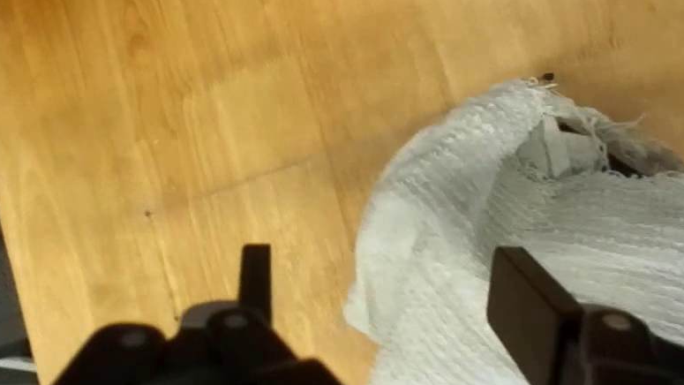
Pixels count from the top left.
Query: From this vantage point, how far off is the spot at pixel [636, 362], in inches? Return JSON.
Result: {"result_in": 4.4}
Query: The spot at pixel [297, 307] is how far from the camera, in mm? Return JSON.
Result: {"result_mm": 476}
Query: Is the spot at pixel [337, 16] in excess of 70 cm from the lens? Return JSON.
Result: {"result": false}
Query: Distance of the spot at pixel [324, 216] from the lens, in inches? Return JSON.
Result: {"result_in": 18.4}
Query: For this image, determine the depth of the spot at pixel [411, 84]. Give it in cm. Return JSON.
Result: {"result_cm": 44.7}
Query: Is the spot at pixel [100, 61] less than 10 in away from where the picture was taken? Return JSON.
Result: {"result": false}
